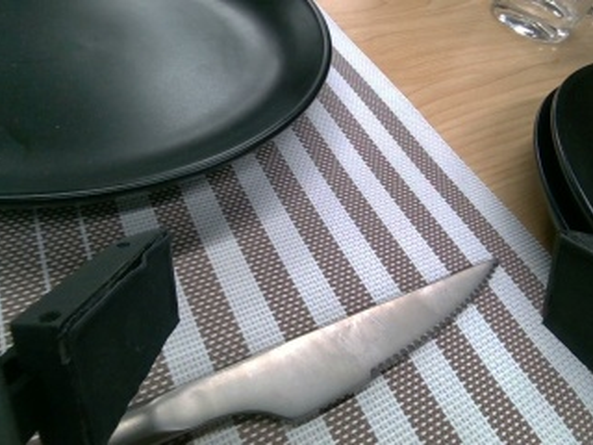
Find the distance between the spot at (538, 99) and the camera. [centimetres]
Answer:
23.5cm
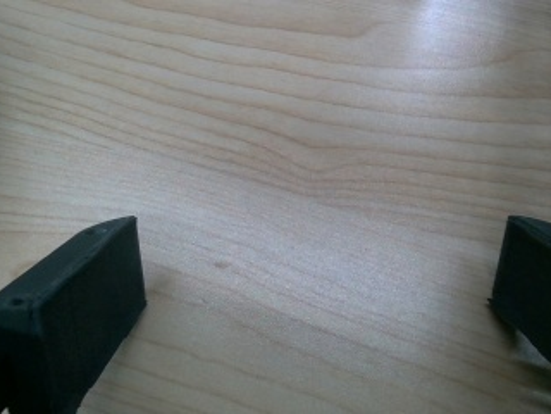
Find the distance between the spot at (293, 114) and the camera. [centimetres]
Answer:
12.4cm
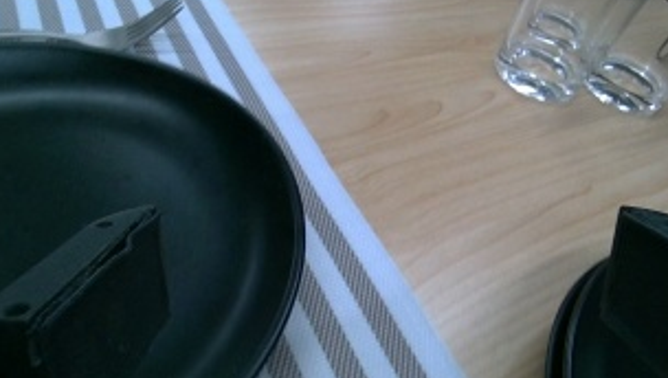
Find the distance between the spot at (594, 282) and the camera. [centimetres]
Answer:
18.4cm
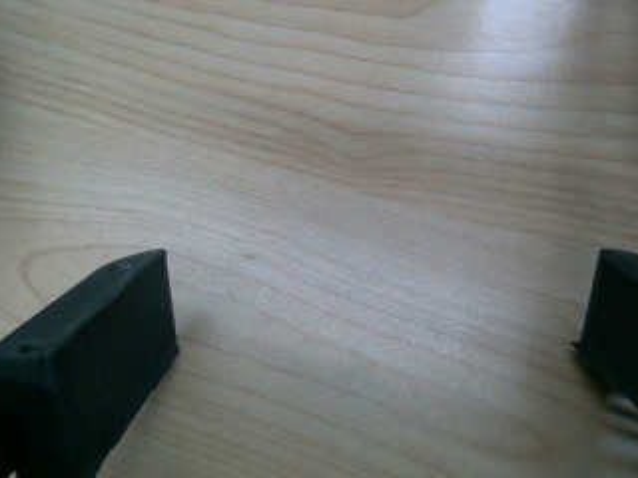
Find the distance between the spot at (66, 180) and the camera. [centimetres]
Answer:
12.1cm
